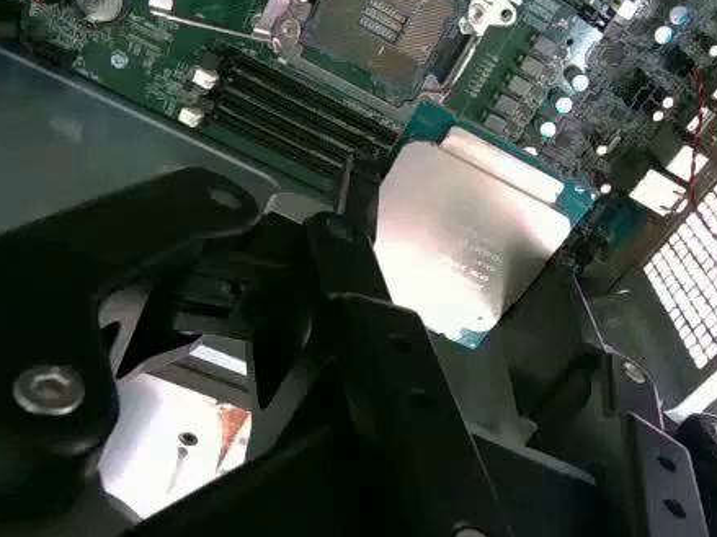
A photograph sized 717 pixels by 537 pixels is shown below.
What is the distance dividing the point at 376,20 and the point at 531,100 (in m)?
0.082

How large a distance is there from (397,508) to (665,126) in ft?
0.964

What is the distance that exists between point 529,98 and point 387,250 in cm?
18.5

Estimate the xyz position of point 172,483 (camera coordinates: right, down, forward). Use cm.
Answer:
(-11.7, 13.6, 41.6)

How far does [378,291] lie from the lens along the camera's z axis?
0.332 ft

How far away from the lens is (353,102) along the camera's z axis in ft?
1.017

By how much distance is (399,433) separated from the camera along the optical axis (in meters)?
0.073

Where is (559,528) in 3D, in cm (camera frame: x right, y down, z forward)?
(2.6, 3.3, 8.0)

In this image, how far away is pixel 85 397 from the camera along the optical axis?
0.224 ft

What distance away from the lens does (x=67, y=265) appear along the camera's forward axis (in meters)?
0.083

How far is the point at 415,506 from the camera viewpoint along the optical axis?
0.065 metres

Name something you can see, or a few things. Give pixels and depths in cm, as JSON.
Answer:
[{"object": "cpu", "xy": [469, 237], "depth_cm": 14.9}]

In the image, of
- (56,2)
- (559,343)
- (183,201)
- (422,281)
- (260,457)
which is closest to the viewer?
(260,457)

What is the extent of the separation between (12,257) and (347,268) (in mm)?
46

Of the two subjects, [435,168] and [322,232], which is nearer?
[322,232]

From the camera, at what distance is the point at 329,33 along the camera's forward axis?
0.291 meters

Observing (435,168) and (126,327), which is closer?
(126,327)

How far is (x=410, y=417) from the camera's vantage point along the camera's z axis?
0.076m
